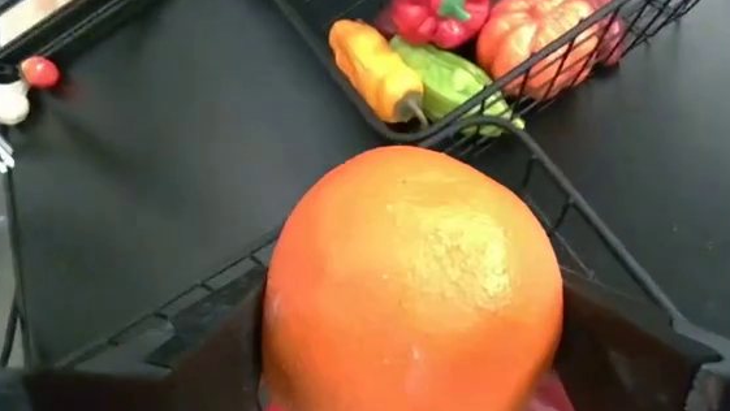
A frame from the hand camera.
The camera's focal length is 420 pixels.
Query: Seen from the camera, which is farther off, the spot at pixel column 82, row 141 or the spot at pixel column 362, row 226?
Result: The spot at pixel column 82, row 141.
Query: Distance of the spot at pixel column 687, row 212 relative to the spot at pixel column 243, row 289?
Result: 300 millimeters.
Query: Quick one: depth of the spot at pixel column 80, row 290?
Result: 398 millimeters.
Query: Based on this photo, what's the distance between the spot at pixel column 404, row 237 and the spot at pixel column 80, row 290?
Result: 426 millimeters.
